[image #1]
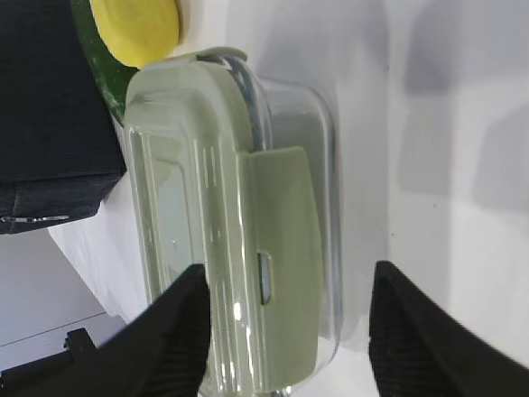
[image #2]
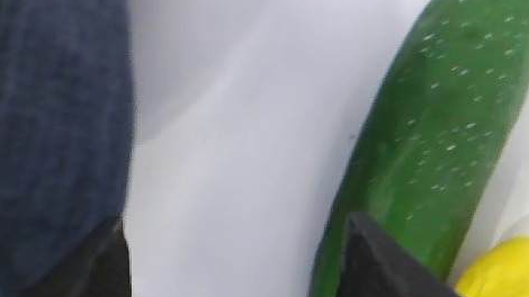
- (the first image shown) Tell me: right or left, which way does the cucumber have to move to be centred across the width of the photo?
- Right
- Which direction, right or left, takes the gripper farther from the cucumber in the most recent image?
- Left
